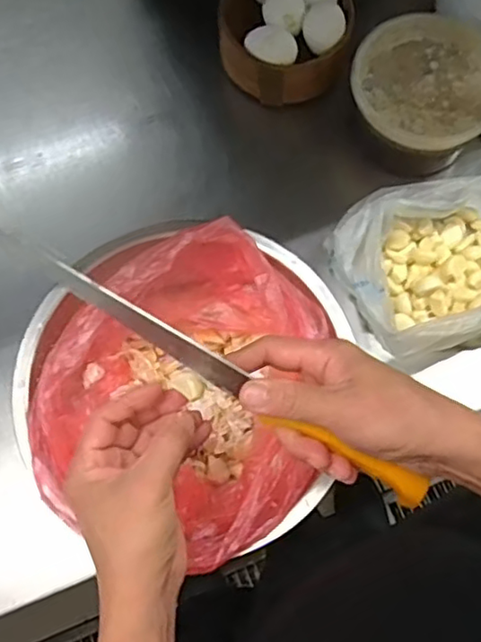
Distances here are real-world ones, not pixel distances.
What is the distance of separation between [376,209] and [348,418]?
0.273 metres

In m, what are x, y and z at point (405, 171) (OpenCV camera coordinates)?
(0.179, -0.162, 0.666)

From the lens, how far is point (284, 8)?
651 millimetres

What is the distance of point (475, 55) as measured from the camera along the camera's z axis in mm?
606

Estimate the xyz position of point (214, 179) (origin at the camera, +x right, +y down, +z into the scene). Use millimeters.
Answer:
(-27, -154, 675)

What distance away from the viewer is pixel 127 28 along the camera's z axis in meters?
0.727

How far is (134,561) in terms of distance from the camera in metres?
0.365

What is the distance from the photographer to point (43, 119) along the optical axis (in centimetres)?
70.4

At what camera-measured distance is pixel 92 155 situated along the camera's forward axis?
2.250 ft

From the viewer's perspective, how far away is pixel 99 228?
666 millimetres

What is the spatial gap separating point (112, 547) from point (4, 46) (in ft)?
2.023

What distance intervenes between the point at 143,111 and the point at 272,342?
0.413 meters

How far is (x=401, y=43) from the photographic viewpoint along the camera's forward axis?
2.043 feet

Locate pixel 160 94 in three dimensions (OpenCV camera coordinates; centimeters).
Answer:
(-9.0, -25.4, 70.1)

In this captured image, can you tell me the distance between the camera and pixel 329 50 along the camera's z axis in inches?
26.06

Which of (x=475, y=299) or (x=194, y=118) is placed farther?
(x=194, y=118)

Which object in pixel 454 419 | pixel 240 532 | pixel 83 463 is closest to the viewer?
pixel 454 419

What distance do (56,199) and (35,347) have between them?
8.23 inches

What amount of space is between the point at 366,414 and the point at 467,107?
39.1 cm

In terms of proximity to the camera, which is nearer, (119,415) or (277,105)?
(119,415)

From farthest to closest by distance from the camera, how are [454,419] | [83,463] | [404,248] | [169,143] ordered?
[169,143], [404,248], [83,463], [454,419]

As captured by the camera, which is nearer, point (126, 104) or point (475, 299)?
point (475, 299)

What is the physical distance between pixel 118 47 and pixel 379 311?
442 mm
